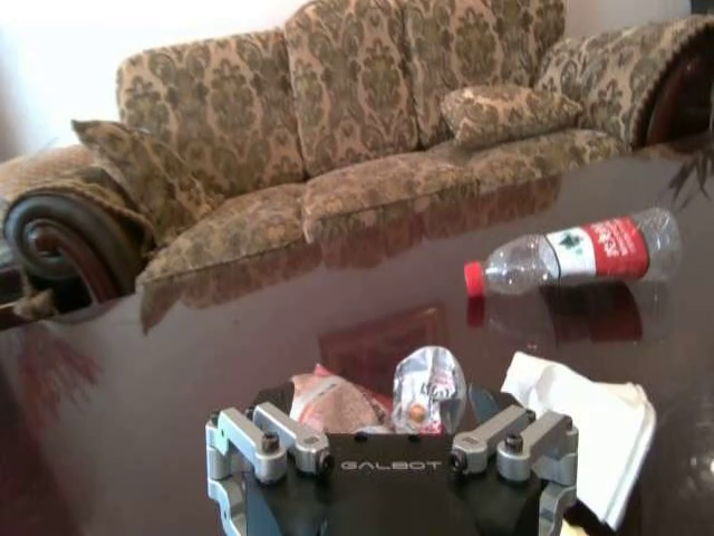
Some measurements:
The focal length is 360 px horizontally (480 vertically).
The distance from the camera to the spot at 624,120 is 4 ft.
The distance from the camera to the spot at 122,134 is 4 ft.
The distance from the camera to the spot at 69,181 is 4 ft.
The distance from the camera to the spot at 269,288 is 2 ft.
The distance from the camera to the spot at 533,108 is 4 ft.
